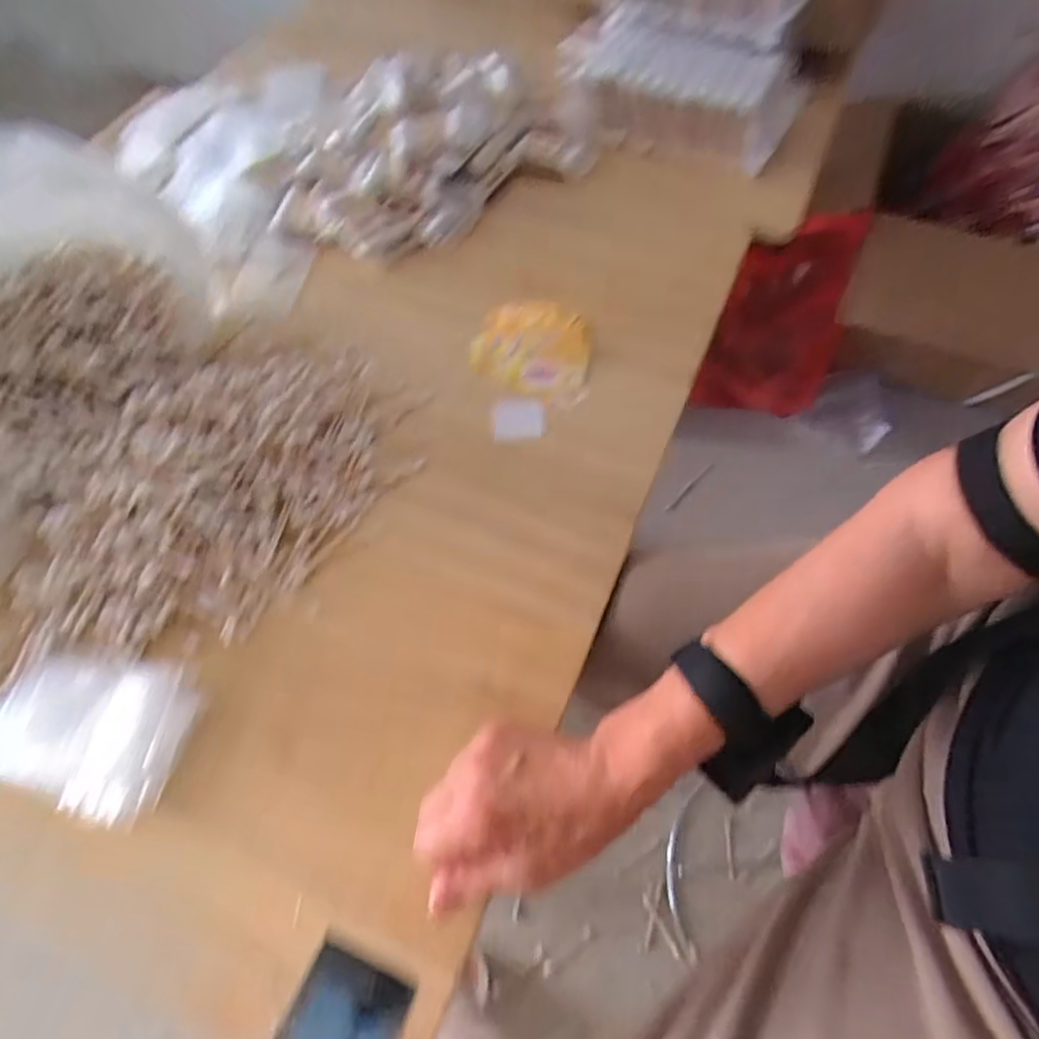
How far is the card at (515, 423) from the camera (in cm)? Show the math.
Edge pixels: (491, 420), (546, 420)
Actual size: about 4.7 cm
Size in the image = 546 - 491 = 55 px
Focal length: about 640 px
Depth = focal length * actual size / size in the image = 640 * 4.7 / 55 = 54.7 cm
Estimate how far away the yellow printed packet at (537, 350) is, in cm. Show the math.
Edge pixels: (469, 350), (591, 350)
Actual size: about 11.3 cm
Size in the image = 591 - 469 = 122 px
Depth = focal length * actual size / size in the image = 640 * 11.3 / 122 = 59.3 cm
